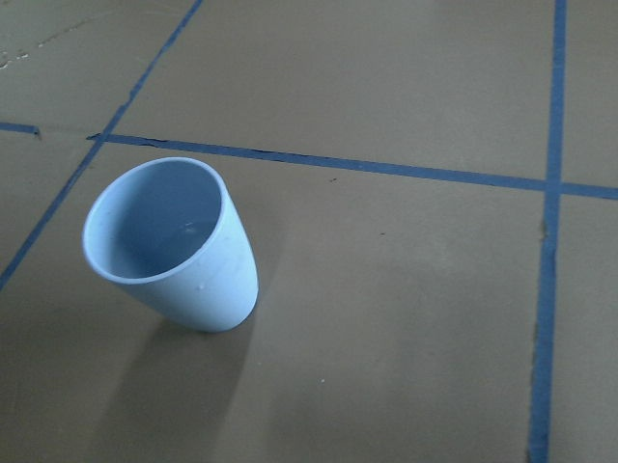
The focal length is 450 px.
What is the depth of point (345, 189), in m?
0.35
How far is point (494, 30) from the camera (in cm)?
42.3
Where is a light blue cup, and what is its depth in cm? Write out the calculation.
Pixel: (164, 236)
Endpoints: (104, 190), (257, 284)
Span in the image = √((257 - 104)² + (284 - 190)²) = 180 px
Real span ≈ 11.1 cm
Distance from the camera = focal length × real span / span in the image = 450 × 11.1 / 180 = 27.8 cm
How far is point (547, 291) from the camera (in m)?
0.28
